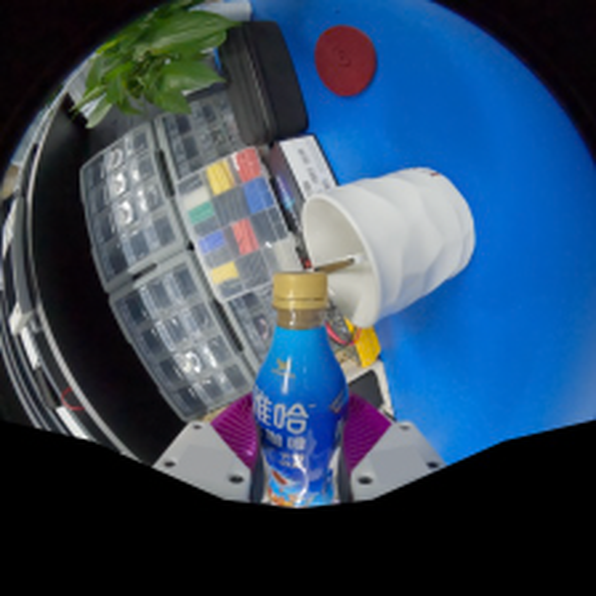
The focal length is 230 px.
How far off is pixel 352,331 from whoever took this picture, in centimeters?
Approximately 32.2 cm.
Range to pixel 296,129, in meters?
Approximately 0.233 m.
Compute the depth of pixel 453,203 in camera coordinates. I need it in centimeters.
Approximately 11.2 cm.
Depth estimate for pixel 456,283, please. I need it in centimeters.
Approximately 15.8 cm.
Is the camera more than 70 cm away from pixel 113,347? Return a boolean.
False
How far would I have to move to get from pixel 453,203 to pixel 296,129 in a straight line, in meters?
Approximately 0.216 m.
